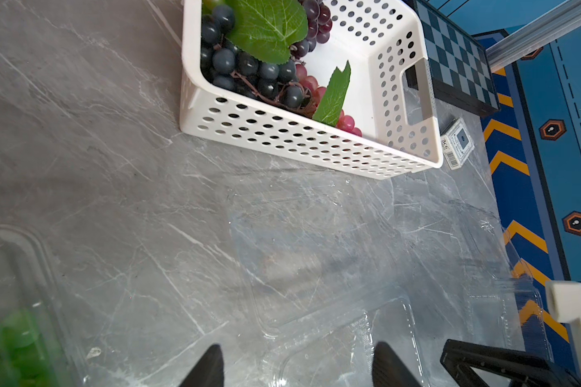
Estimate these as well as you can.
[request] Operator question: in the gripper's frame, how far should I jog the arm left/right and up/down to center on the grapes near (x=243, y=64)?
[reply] Left 46 millimetres, up 81 millimetres
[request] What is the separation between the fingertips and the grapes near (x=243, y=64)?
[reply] 208 millimetres
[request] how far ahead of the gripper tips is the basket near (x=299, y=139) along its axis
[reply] 187 millimetres
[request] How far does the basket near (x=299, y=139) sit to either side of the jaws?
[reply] Left 1 millimetre
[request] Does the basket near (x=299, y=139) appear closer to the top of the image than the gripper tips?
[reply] Yes
